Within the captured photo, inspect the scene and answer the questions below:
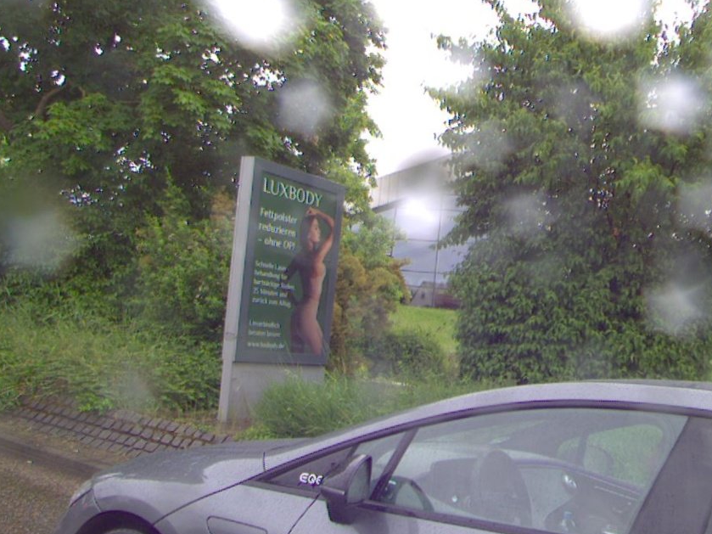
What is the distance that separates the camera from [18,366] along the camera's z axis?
9.36 m

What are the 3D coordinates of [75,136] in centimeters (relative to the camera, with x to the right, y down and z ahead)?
(-337, -151, 1090)

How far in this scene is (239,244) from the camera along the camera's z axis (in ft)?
33.7

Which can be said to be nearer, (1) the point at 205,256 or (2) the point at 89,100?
(1) the point at 205,256

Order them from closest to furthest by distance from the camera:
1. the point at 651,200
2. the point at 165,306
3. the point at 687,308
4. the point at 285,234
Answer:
the point at 651,200, the point at 687,308, the point at 285,234, the point at 165,306

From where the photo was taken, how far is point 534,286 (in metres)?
7.25

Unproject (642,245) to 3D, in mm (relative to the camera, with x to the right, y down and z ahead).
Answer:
(2603, -189, 7382)

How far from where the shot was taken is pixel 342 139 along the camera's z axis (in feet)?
47.5

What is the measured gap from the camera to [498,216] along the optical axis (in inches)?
309

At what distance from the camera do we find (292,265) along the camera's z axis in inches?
348

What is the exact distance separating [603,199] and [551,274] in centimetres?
167

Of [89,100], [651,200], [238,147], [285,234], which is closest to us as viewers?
[651,200]

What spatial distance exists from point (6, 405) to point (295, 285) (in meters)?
3.22

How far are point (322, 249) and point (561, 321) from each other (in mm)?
3033

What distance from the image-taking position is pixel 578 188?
24.6 feet

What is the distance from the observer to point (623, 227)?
7.61 meters

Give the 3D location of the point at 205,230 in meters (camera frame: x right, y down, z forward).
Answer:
(-1.91, -0.43, 11.27)

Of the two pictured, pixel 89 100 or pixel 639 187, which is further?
pixel 89 100

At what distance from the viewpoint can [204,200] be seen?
38.0 ft

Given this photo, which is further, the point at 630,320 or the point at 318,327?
the point at 318,327

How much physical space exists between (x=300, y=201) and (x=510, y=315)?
267 cm

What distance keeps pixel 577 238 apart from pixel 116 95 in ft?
29.1

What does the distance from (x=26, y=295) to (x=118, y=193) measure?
179 centimetres
